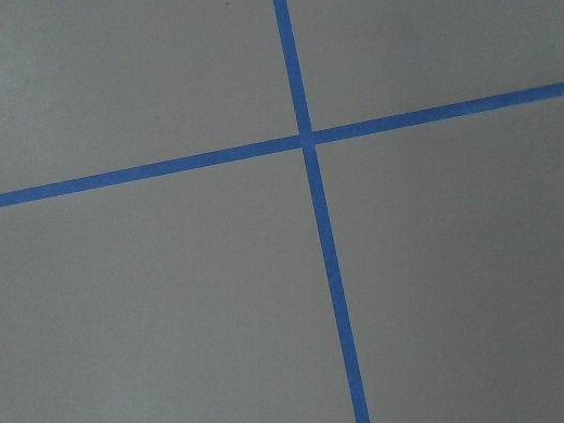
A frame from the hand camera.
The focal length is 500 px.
> How far are the spot at (349, 240) and the spot at (312, 97) from each other? (in cm) No need to be exact. Just the number.
11
> Estimate the distance between the camera and the spot at (328, 379). (in cm) No need to be exact. Just the number.
38
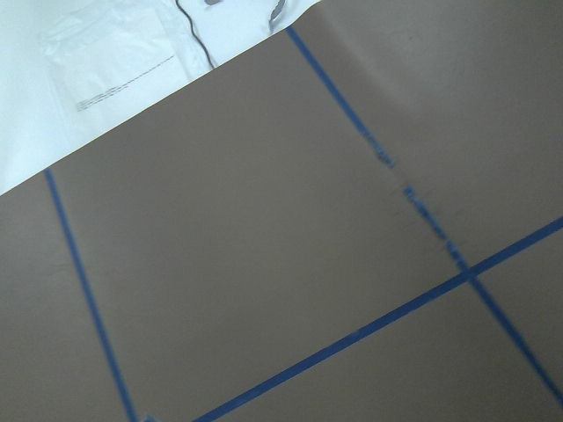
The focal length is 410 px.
> How far are the spot at (278, 305) and the spot at (537, 32) from each other? (in cm) No need to be exact. Just the number.
45
> Estimate the distance between the camera and the spot at (515, 26). (in cm) No need to be exact. Just the number.
50
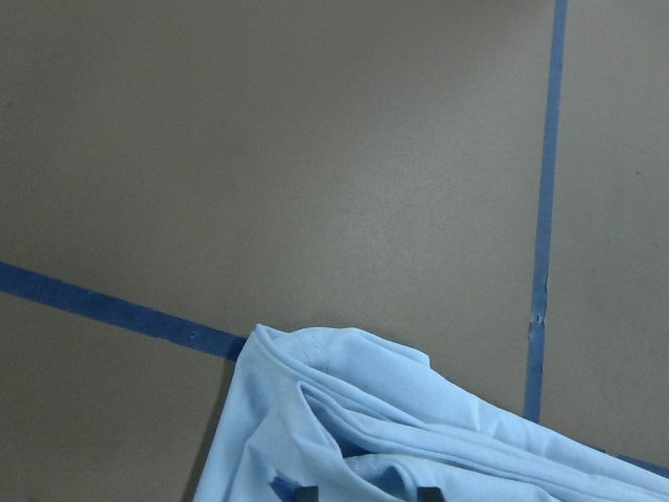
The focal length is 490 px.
> How far are the spot at (620, 108) and the spot at (645, 58) from each other? (in cm) No need to be exact. Just the number.
7
> Estimate the distance between the camera and the spot at (233, 319). (in cm) No need to be exact. Just the number.
20
